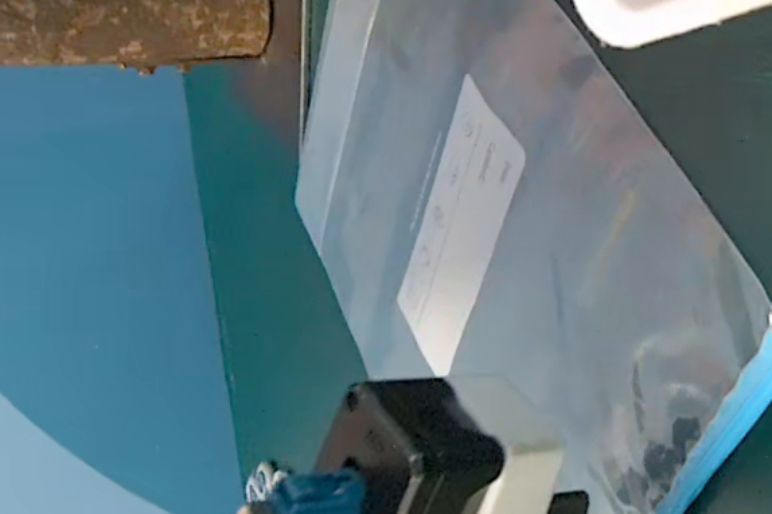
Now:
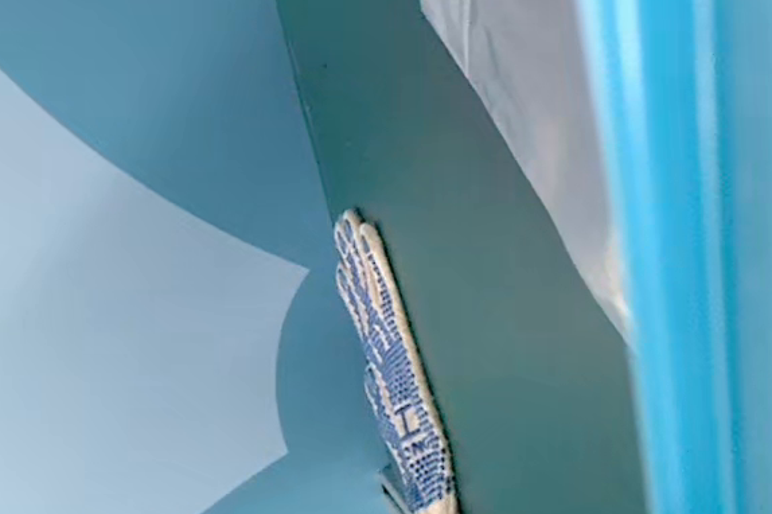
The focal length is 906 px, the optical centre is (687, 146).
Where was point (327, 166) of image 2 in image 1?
[241, 421]
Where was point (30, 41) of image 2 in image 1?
out of view
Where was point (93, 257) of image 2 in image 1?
out of view
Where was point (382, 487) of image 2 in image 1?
out of view
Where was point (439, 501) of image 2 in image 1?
out of view
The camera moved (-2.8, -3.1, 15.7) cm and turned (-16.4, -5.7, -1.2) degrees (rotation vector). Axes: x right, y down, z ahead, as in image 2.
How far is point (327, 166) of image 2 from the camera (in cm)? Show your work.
Same point in image 1: (241, 421)
Lens distortion: small, but non-square pixels can throw off triangulation
Estimated depth ~ 63.4 cm
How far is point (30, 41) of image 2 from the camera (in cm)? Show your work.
Same point in image 1: out of view, so can't triangulate
Estimated depth ~ 60.0 cm
